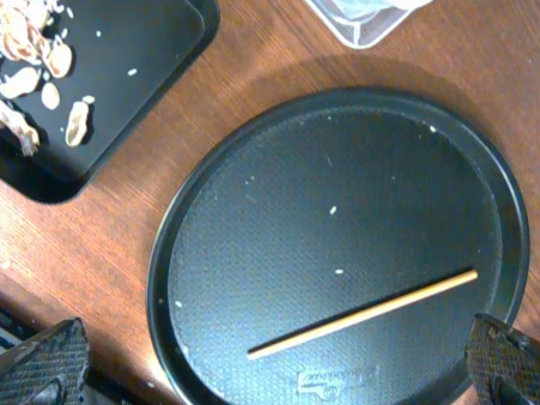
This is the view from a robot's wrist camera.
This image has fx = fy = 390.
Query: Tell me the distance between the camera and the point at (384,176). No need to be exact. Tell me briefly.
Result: Depth: 350 mm.
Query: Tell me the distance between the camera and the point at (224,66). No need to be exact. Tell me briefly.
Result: Depth: 308 mm.
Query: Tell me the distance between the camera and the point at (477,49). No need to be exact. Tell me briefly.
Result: Depth: 339 mm.
